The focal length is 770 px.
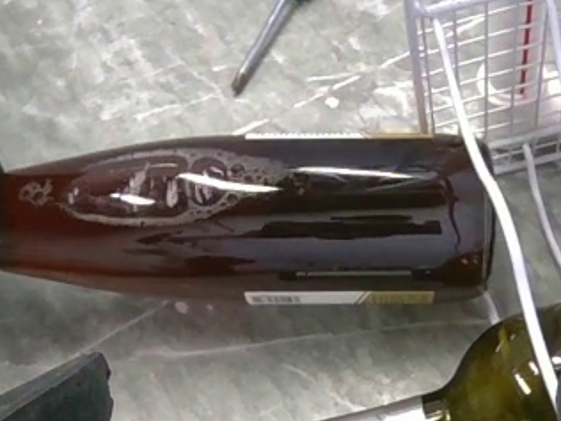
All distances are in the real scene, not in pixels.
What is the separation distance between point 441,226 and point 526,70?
0.09 m

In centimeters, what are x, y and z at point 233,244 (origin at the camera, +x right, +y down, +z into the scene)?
(-1.8, 1.4, 31.9)

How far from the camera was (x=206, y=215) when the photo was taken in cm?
31.9

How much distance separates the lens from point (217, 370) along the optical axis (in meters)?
0.38

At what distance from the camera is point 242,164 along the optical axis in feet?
1.05

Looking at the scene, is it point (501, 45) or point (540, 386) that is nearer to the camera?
point (540, 386)

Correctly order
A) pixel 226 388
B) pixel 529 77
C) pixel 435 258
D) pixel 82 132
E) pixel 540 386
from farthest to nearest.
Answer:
pixel 82 132 > pixel 226 388 > pixel 529 77 > pixel 435 258 > pixel 540 386

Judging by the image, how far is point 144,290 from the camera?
13.42 inches

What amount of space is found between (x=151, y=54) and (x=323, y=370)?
23.2 centimetres

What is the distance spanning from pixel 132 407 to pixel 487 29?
0.24 metres

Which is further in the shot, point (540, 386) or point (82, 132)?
point (82, 132)

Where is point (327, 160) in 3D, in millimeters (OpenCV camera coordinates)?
(20, -20, 317)

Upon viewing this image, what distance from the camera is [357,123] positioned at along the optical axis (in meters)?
0.43

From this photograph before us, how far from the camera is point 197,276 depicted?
12.88 inches

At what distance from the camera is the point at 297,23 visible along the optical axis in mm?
477

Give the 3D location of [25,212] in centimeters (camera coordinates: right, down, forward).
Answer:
(-10.8, 0.2, 34.2)

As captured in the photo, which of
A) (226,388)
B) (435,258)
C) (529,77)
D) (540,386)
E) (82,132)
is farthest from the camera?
(82,132)

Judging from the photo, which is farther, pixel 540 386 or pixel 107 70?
pixel 107 70

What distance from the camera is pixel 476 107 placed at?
0.39m

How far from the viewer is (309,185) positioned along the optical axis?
31.3 centimetres

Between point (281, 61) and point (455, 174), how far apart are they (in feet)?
0.60

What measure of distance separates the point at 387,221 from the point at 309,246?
0.109 feet

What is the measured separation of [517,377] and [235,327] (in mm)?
155
